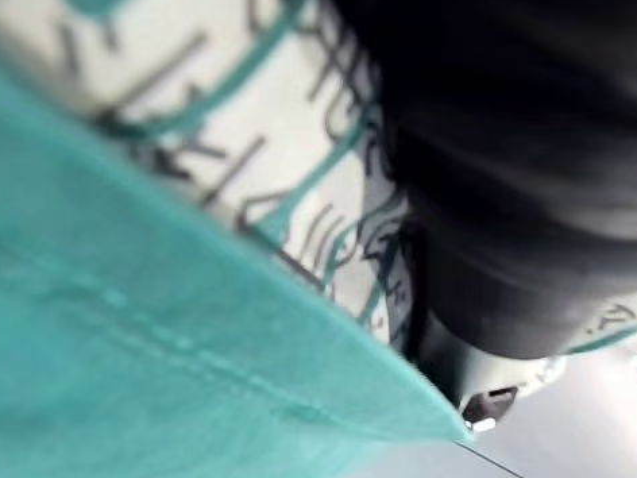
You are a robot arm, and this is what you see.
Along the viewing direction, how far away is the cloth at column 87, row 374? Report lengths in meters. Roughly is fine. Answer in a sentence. In this image, the depth of the cloth at column 87, row 374 is roughly 0.07 m.
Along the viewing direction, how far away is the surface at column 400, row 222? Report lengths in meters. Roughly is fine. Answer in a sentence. In this image, the depth of the surface at column 400, row 222 is roughly 0.08 m.
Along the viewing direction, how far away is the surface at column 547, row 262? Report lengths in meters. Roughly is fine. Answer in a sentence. In this image, the depth of the surface at column 547, row 262 is roughly 0.06 m.
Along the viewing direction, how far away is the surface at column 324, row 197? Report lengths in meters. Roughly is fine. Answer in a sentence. In this image, the depth of the surface at column 324, row 197 is roughly 0.06 m.
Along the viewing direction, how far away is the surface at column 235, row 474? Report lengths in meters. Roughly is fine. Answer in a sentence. In this image, the depth of the surface at column 235, row 474 is roughly 0.10 m.
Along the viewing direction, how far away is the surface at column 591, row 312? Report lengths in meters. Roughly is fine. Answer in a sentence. In this image, the depth of the surface at column 591, row 312 is roughly 0.07 m.
